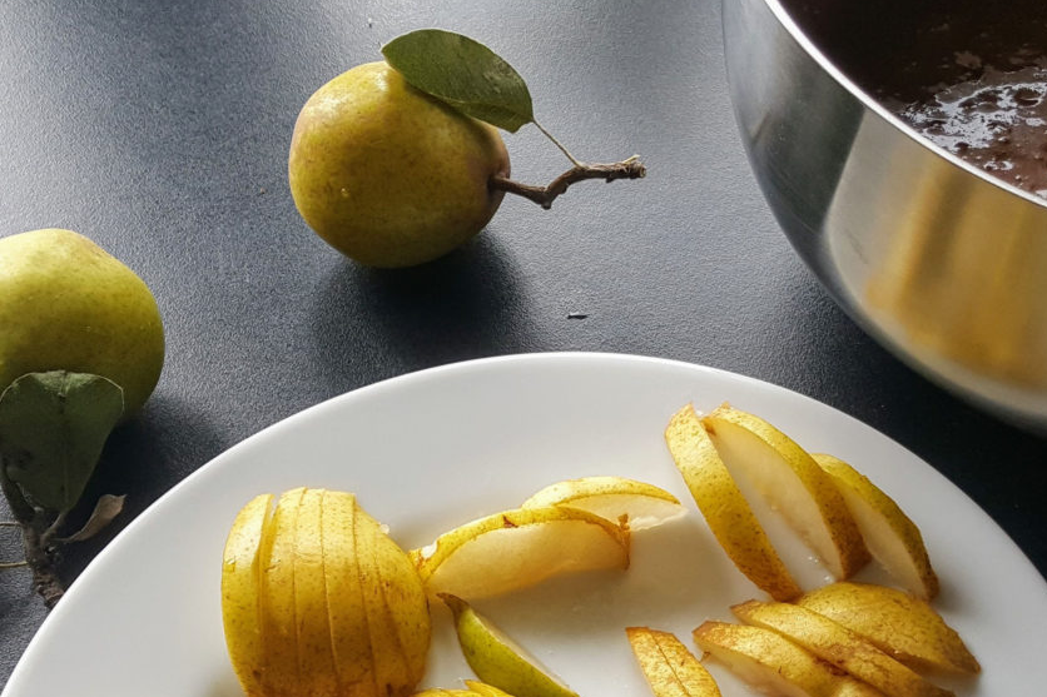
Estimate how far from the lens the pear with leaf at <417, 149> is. 0.563 metres
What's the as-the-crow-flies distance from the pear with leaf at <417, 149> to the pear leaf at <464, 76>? 0.024 metres
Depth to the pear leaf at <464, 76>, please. 0.567 metres
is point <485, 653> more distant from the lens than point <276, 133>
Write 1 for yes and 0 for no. 0
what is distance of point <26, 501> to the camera 0.549 metres
